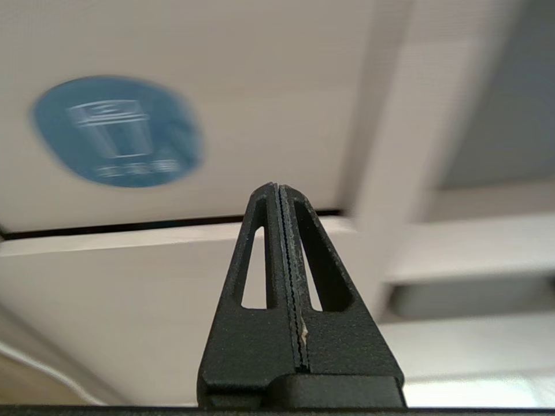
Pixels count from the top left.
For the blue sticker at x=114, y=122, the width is 97 millimetres.
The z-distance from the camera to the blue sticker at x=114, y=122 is 226 millimetres.
